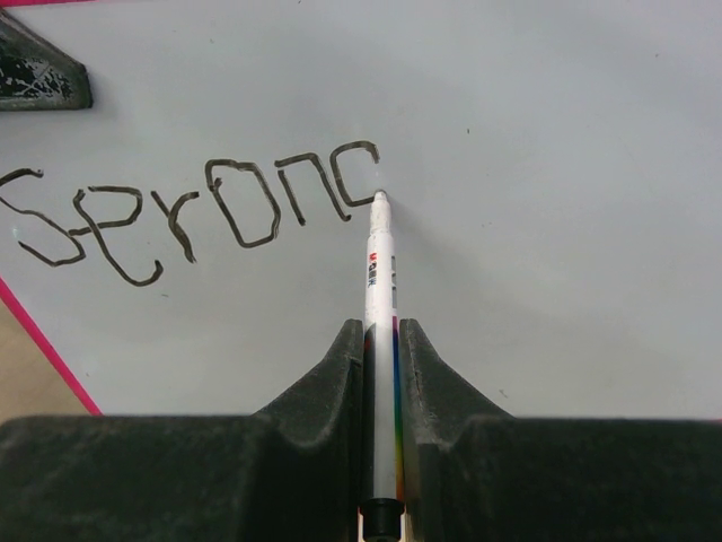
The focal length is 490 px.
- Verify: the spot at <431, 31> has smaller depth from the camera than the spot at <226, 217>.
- yes
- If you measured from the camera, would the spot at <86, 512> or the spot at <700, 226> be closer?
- the spot at <86, 512>
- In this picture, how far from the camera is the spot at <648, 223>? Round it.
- 22cm
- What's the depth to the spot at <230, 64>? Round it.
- 17cm
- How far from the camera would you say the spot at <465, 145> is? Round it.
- 19cm
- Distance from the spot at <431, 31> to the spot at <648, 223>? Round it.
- 13cm
